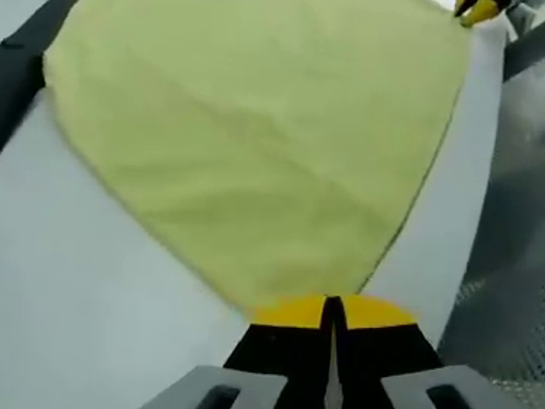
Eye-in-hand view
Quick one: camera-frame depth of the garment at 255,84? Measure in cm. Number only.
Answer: 18.4
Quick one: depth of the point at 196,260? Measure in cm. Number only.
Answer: 13.7
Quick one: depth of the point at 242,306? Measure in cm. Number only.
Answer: 12.9
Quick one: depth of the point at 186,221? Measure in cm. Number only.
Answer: 14.4
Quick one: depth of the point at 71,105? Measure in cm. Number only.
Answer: 17.2
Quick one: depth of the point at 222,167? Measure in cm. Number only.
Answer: 15.7
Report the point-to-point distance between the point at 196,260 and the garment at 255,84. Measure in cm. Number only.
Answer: 11.3
